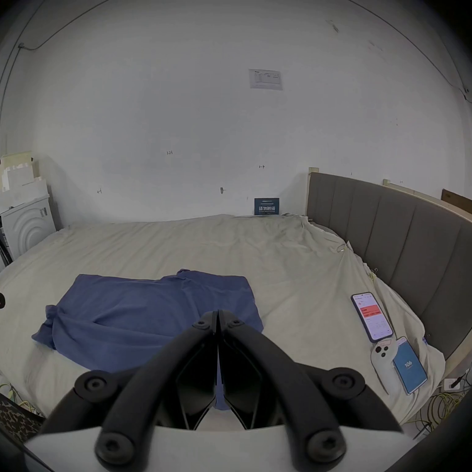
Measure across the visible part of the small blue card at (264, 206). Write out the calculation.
Real size ≈ 17.7 cm
Edge pixels: (254, 206), (279, 206)
Apparent size = 279 − 254 = 25 px
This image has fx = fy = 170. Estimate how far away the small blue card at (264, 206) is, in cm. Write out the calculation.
Distance = focal length × real size ÷ apparent size = 170 × 17.7 ÷ 25 = 120.4 cm
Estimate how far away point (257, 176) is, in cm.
110.7
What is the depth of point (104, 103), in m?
0.88
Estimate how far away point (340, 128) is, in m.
0.92
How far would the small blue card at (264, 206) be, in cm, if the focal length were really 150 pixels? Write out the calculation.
Distance = focal length × real size ÷ apparent size = 150 × 17.7 ÷ 25 = 106.2 cm
